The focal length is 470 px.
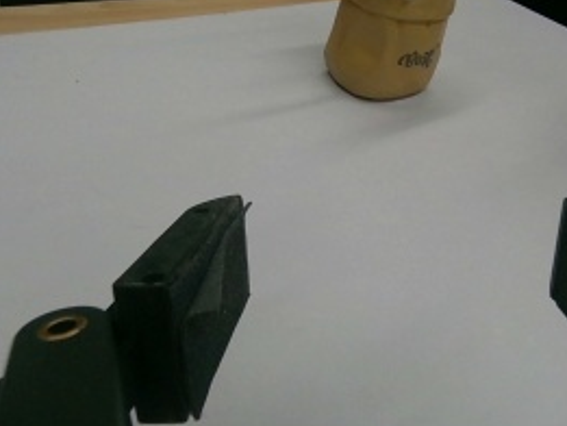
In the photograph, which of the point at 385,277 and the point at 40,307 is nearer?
the point at 40,307

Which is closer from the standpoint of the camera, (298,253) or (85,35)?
(298,253)

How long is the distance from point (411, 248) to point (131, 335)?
0.582 feet

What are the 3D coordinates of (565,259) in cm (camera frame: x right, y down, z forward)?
(5.6, 0.9, 8.7)

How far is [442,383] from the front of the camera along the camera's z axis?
17.5 cm

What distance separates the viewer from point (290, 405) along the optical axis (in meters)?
0.17

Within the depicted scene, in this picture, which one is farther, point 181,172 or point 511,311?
point 181,172

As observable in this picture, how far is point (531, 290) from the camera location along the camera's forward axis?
21.4 cm

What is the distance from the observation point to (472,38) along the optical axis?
45.9 cm

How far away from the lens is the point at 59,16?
0.42 metres

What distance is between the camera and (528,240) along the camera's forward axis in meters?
0.24

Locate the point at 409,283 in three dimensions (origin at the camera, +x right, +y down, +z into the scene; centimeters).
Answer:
(5.8, 3.3, 21.1)

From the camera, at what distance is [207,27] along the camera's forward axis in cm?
40.1

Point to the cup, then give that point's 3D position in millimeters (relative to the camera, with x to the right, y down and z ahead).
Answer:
[389, 27], at (69, -120, 297)

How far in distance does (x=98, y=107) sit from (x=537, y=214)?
265 millimetres

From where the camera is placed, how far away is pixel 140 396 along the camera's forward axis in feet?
0.25

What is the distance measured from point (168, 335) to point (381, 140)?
0.25m

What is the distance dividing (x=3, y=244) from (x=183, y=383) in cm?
16.8
